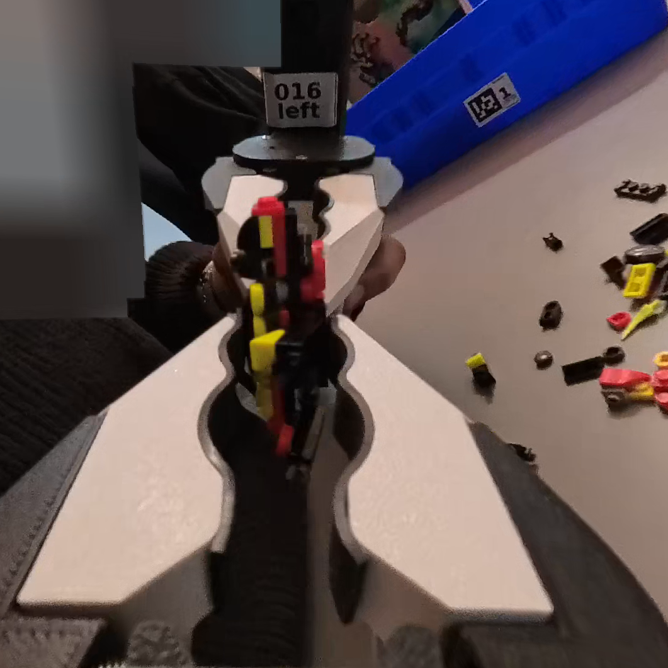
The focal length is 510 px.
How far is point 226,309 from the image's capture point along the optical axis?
1.056 ft

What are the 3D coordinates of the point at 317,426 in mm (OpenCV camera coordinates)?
(-6, 26, 138)

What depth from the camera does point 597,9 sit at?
1.423 ft

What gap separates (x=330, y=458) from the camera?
298mm

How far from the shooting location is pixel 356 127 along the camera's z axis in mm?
514

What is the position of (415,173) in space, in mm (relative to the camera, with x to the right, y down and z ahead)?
(79, -163, 542)

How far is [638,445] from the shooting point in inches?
7.60

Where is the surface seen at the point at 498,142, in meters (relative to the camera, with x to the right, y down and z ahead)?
(0.145, -0.172, 0.488)

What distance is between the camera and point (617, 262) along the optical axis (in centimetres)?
26.2

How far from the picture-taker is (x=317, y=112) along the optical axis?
279 millimetres

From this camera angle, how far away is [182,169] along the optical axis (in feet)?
3.784

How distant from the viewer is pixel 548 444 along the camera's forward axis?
216mm
